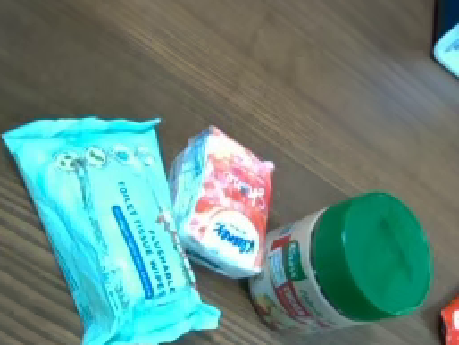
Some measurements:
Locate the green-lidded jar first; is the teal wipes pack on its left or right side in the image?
left
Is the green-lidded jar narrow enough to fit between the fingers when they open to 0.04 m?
no
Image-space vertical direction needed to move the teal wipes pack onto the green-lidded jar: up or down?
down
